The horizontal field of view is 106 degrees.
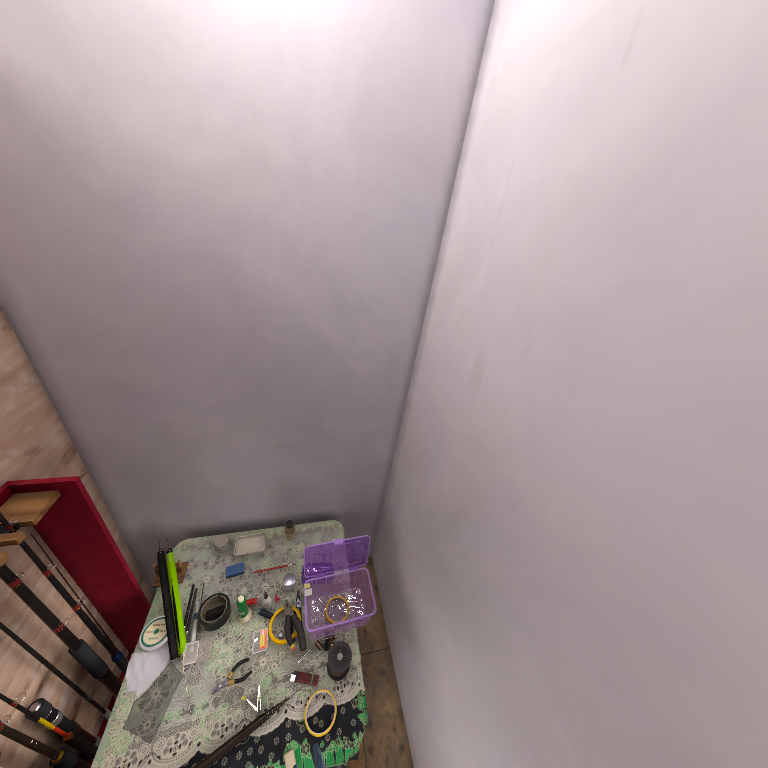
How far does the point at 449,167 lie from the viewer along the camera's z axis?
2.391 feet

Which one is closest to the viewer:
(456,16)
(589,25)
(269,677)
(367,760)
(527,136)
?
(589,25)

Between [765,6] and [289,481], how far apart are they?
1.371 meters

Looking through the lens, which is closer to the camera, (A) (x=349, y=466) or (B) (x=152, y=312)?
(B) (x=152, y=312)

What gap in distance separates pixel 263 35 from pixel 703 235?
2.607ft

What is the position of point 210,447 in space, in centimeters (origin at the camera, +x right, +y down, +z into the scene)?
(-60.2, 22.0, 99.3)

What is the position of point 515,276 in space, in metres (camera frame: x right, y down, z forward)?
(0.246, -0.201, 0.536)

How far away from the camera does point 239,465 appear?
106.4cm

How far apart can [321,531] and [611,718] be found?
106.3cm

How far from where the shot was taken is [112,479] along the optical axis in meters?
0.966

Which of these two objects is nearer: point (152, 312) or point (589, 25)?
point (589, 25)

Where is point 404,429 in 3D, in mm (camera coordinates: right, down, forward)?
(80, 177, 1112)

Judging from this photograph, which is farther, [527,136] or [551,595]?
[527,136]

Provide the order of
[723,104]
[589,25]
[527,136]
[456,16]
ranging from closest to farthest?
[723,104] < [589,25] < [527,136] < [456,16]

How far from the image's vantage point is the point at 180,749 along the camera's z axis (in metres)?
0.713

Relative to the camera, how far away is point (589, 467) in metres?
0.398

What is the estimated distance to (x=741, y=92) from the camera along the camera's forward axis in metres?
0.261

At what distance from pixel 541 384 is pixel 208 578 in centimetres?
126.7

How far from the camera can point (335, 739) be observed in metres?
0.762

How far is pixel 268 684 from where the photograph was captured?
83.0cm

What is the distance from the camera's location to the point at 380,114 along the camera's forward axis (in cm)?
64.4

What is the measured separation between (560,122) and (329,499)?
1.351 meters

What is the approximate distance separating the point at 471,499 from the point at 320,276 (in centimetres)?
69.4
